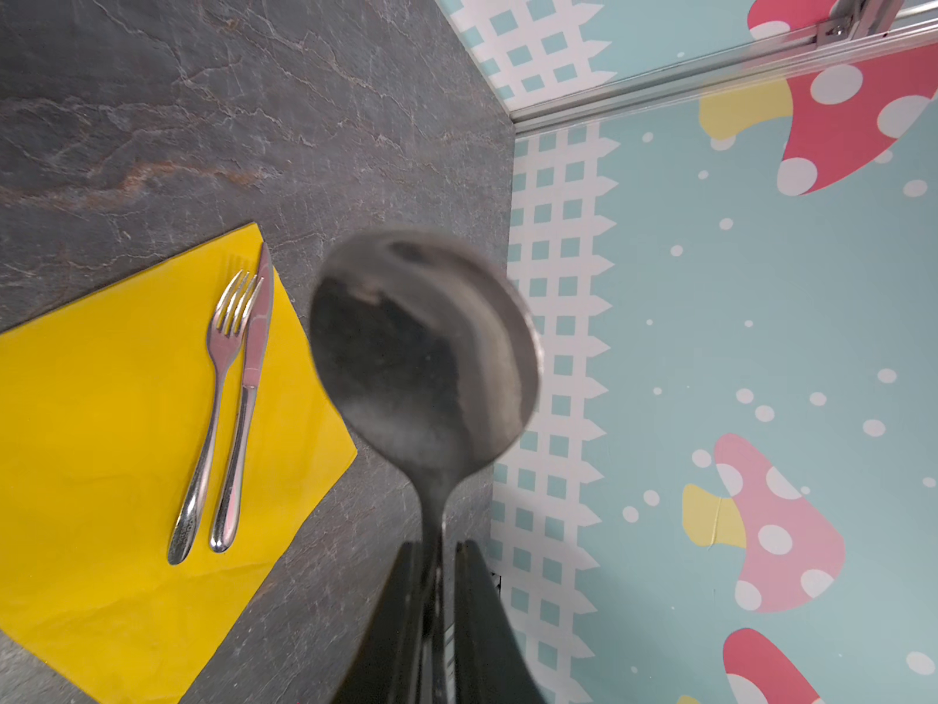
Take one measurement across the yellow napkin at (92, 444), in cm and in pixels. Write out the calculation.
Physical span ≈ 21.0 cm
Opposite edges: (36, 319), (195, 676)
Apparent span = sqrt((195 - 36)^2 + (676 - 319)^2) = 391 px
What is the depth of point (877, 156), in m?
0.47
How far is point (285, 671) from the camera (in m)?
0.30
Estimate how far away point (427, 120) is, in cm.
43.9
